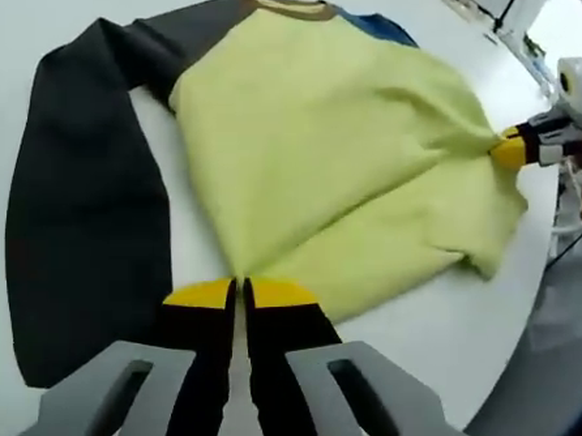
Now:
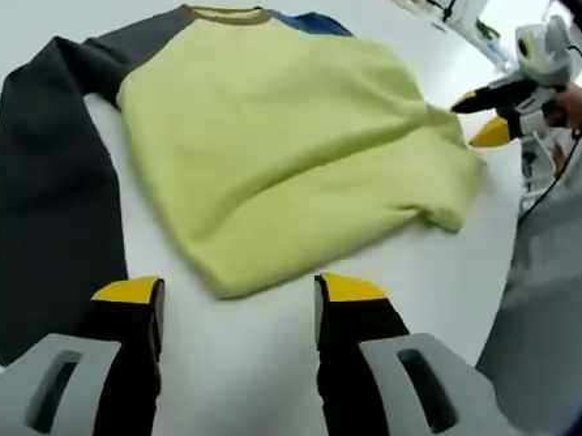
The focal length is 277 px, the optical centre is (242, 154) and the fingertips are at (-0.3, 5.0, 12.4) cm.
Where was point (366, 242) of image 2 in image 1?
[410, 284]
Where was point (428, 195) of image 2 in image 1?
[473, 236]
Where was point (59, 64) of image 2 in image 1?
[102, 50]
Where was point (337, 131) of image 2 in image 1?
[399, 152]
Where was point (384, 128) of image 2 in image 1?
[444, 154]
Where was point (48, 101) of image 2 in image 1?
[89, 92]
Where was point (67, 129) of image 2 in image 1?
[109, 128]
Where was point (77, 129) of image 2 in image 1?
[121, 129]
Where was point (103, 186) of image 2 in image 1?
[151, 201]
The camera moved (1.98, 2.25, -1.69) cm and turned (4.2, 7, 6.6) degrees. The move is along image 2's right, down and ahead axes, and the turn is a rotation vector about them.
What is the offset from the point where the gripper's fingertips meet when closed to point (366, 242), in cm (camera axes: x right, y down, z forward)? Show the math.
In image 1: (410, 284)
Lens distortion: too large to triangulate
Estimated depth ≈ 16.1 cm
Right of the camera ≈ 8.1 cm
Down from the camera ≈ 5.7 cm
Offset = (right, down, depth) - fingertips = (8.1, 5.7, 16.1) - (-0.3, 5.0, 12.4) = (8.4, 0.7, 3.7) cm
Between the fingers? no
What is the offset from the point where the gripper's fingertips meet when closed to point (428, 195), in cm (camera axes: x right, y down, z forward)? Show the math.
In image 1: (473, 236)
Lens distortion: too large to triangulate
Estimated depth ≈ 19.9 cm
Right of the camera ≈ 16.2 cm
Down from the camera ≈ 3.5 cm
Offset = (right, down, depth) - fingertips = (16.2, 3.5, 19.9) - (-0.3, 5.0, 12.4) = (16.5, -1.5, 7.5) cm
Between the fingers? no
